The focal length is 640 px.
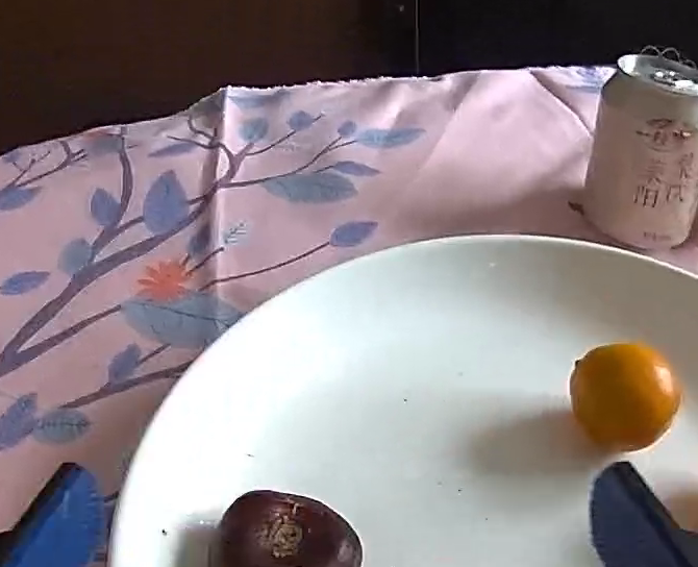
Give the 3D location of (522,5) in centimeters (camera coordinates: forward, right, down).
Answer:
(95.3, 28.3, -45.4)

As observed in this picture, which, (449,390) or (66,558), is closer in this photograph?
(66,558)

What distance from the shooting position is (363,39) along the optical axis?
994mm

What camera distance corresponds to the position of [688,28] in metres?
1.04

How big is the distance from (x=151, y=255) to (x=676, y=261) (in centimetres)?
27.2

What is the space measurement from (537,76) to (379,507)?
1.364 feet

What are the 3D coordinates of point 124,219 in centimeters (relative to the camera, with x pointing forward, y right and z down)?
(33.3, -12.2, -3.5)

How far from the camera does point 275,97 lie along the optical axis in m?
0.46

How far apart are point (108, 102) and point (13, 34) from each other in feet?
0.64

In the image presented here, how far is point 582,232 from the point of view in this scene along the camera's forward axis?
328mm

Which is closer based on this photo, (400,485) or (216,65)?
(400,485)

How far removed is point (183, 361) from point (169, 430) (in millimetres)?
74

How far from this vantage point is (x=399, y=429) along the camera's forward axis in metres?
0.22

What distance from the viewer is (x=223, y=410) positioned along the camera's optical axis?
0.21 m

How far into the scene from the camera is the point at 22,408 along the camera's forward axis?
0.24 meters

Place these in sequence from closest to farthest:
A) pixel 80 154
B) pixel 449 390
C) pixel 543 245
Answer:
pixel 449 390
pixel 543 245
pixel 80 154

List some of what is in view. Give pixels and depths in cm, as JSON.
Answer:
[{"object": "drink can", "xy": [652, 152], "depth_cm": 28.2}, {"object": "white plate", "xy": [355, 340], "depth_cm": 24.0}, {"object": "dark purple fruit", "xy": [290, 556], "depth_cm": 16.0}]

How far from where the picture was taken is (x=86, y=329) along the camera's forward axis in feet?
0.90
